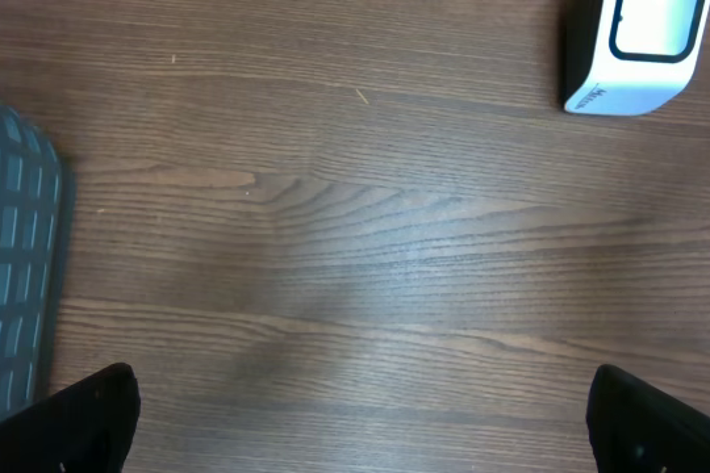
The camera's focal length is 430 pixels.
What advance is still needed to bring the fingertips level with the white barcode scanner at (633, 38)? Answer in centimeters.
31.2 cm
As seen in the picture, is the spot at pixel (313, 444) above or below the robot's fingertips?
below
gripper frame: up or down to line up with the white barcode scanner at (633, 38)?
up
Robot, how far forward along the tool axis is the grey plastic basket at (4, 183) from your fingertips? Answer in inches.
7.5 in
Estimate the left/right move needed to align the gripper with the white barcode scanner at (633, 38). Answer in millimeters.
right by 224 mm
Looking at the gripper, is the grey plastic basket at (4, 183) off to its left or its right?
left
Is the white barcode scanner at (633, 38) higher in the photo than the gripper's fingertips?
yes
